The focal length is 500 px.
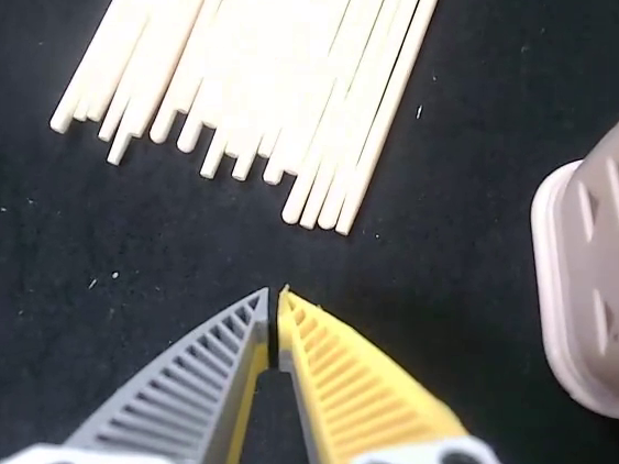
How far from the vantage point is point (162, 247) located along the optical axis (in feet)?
0.531

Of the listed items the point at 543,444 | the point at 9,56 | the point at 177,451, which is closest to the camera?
the point at 177,451

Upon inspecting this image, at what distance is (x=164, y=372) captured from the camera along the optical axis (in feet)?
0.334

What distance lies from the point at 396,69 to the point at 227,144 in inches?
2.43

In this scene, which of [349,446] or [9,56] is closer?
[349,446]

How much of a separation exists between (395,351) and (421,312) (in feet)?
0.045

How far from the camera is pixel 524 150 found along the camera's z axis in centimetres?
15.8

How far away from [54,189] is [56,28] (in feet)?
0.216

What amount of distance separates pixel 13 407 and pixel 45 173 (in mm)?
77

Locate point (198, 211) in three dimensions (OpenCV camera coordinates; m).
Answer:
(-0.037, -0.007, 0.164)

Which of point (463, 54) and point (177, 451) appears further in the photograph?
point (463, 54)

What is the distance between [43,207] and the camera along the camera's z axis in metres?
0.170

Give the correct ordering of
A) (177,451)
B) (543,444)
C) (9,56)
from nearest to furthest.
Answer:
(177,451) < (543,444) < (9,56)

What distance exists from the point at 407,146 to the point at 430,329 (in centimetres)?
5.8

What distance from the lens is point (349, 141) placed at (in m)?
0.162

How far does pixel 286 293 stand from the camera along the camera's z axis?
0.144 meters

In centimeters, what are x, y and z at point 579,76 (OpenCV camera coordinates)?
(8.7, -5.0, 16.2)

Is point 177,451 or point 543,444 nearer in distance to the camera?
point 177,451

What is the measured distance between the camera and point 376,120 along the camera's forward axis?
163mm

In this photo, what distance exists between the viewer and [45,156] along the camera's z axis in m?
0.174

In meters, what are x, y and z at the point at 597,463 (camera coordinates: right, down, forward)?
(0.076, 0.061, 0.135)

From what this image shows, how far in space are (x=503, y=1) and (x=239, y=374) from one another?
15.1 cm

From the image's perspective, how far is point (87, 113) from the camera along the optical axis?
0.174 m
